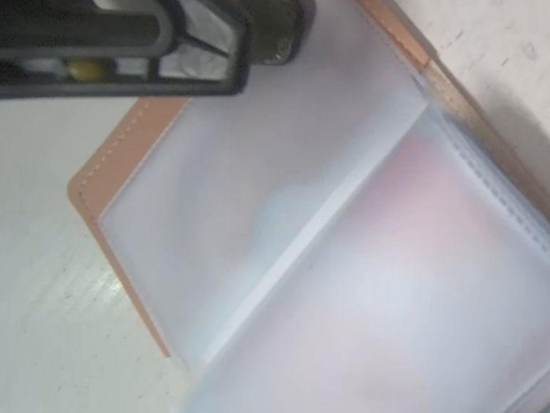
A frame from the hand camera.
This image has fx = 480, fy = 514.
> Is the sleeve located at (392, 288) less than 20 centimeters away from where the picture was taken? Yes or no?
yes
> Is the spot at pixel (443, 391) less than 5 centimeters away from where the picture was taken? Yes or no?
no
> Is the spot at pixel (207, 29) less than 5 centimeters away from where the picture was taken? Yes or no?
no
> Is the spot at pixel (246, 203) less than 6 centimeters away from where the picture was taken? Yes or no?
no
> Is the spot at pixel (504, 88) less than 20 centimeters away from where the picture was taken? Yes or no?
yes
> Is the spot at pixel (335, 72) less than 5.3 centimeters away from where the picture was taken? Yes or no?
no
